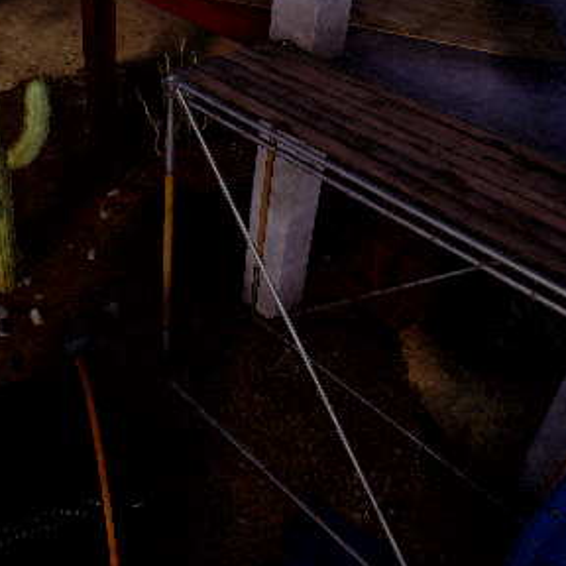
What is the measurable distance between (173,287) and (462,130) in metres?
5.30

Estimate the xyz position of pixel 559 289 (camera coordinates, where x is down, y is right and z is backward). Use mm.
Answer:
(0, 1614, -3772)

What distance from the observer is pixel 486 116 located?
5851 mm

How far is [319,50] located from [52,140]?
723cm

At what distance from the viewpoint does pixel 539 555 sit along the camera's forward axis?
4.87 meters

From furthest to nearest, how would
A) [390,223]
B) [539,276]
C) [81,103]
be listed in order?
1. [81,103]
2. [390,223]
3. [539,276]

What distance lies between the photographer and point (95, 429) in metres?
5.01

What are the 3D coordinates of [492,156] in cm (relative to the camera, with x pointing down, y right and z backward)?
(-101, 162, -476)

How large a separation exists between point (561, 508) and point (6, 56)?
1393 cm

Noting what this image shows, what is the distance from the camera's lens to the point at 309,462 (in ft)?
24.4

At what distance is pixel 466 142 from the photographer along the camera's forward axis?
194 inches

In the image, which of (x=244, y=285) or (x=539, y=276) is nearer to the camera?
(x=539, y=276)

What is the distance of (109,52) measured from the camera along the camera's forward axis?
941cm

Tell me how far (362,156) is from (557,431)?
11.9ft

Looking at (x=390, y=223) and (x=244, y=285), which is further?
(x=244, y=285)

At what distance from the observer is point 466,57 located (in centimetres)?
698

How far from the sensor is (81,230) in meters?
9.81

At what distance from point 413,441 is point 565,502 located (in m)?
3.31

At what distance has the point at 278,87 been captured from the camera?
17.3 feet

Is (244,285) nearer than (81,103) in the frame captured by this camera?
Yes

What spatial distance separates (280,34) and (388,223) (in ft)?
9.90

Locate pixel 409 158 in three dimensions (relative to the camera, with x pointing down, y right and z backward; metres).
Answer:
(-0.96, 0.95, -4.61)

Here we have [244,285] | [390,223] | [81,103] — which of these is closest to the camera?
[390,223]
